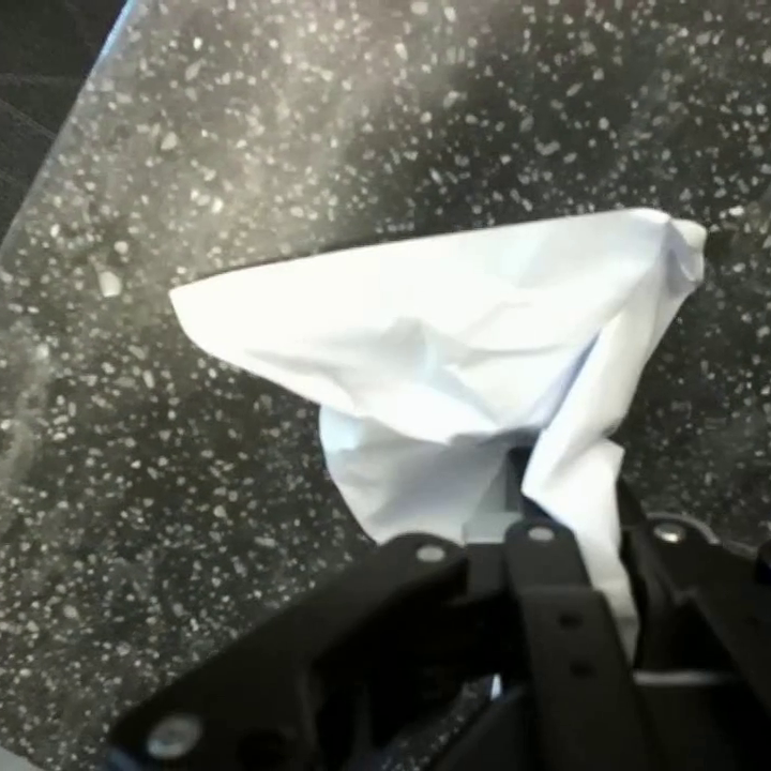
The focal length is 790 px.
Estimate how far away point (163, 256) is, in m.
0.169
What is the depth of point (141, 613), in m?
0.196
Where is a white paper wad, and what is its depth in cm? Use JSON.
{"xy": [435, 343], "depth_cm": 16.0}
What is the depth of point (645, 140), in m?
0.159
